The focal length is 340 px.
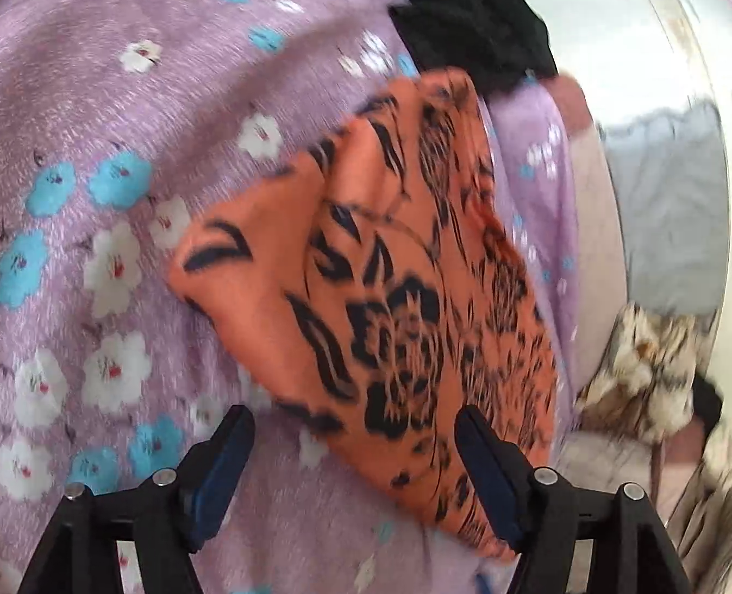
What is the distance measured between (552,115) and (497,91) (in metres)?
0.11

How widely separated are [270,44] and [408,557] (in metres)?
0.32

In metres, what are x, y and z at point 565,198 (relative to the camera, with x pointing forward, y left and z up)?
(0.483, -0.342, 0.173)

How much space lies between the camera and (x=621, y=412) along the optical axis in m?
0.68

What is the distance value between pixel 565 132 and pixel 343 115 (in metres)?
0.47

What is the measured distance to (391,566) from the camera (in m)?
0.16

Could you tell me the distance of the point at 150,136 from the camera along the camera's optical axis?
87 millimetres

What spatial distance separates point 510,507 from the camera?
65 millimetres

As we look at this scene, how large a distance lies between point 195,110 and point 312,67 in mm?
89

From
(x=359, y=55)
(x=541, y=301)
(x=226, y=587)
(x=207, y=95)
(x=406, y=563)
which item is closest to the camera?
(x=226, y=587)

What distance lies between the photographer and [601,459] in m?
0.68

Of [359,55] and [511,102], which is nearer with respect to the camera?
[359,55]

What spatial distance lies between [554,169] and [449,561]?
559mm

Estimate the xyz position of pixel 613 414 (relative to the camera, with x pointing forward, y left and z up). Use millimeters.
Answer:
(695, -688, -304)

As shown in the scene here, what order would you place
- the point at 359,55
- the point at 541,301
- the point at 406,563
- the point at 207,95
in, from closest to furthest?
the point at 207,95
the point at 406,563
the point at 359,55
the point at 541,301

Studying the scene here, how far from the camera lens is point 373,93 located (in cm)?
20.3

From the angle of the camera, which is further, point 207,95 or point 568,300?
point 568,300

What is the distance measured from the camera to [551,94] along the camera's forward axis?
0.43 metres

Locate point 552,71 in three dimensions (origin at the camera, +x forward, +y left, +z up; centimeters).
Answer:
(41.5, -32.4, 39.4)

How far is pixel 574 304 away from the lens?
1.898ft

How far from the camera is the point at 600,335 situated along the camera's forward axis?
2.067 feet

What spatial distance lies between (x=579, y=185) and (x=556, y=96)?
0.527ft

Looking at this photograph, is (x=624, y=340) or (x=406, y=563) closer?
(x=406, y=563)
